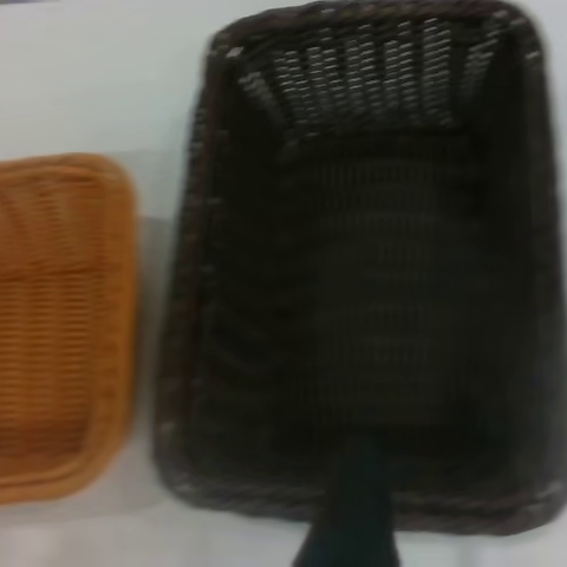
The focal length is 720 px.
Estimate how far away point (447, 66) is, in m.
0.45
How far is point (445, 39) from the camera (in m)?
0.43
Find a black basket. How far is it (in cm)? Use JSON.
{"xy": [382, 297], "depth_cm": 44.3}
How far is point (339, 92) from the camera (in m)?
0.48
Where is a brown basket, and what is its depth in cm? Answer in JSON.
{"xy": [17, 332], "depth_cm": 49.7}
